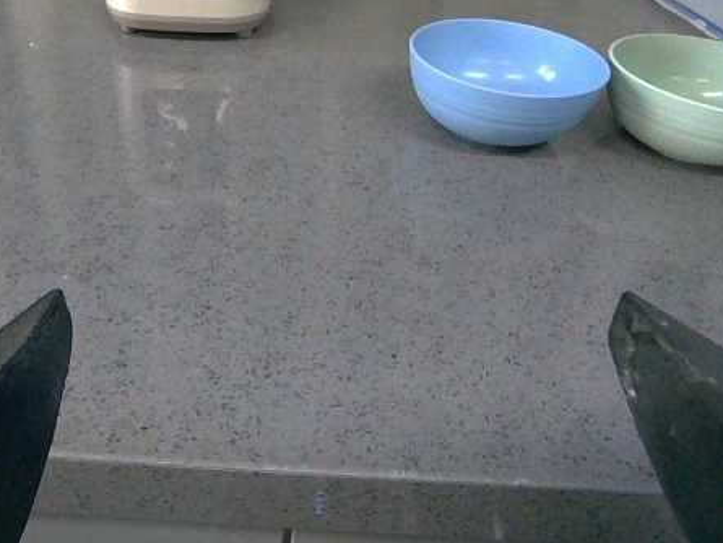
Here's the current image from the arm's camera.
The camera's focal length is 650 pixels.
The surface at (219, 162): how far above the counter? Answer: Its height is 0.000 meters.
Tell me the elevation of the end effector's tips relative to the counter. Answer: The tips are 0.142 meters up.
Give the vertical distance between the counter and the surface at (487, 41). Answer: Its height is 0.045 meters.
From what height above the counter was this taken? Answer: The camera is at 0.215 meters.
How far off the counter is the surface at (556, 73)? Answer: Its height is 0.036 meters.
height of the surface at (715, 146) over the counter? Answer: Its height is 0.028 meters.
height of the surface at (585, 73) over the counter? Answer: It's 0.046 meters up.
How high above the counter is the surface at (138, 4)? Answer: It's 0.038 meters up.
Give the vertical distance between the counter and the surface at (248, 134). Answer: It's 0.000 meters up.
